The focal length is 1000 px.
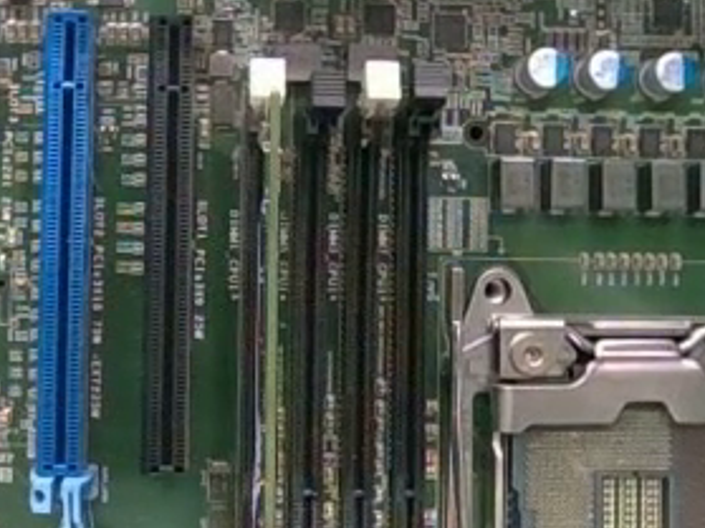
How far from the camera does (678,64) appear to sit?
0.693ft

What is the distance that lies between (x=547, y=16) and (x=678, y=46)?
2.9 centimetres

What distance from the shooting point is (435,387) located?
0.207 meters

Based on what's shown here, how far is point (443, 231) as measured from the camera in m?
0.209

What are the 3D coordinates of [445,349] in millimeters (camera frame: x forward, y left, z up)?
(208, -18, -17)

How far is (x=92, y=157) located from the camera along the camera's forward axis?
197 millimetres

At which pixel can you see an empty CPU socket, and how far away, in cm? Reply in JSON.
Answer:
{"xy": [638, 496], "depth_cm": 21.2}

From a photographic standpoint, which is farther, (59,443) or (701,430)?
(701,430)

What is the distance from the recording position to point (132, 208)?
0.650 ft

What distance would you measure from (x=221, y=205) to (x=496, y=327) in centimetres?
6.1

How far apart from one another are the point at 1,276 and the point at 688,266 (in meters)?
0.142

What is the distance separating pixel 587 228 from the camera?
8.43 inches

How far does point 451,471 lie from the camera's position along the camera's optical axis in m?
0.207

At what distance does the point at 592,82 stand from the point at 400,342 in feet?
0.215

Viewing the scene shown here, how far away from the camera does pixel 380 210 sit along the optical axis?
20.5 centimetres

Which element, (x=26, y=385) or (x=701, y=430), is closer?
(x=26, y=385)

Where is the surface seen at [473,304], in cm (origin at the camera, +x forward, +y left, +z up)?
(20.9, -2.4, -0.8)

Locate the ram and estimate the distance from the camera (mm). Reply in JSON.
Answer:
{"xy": [271, 357], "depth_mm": 198}
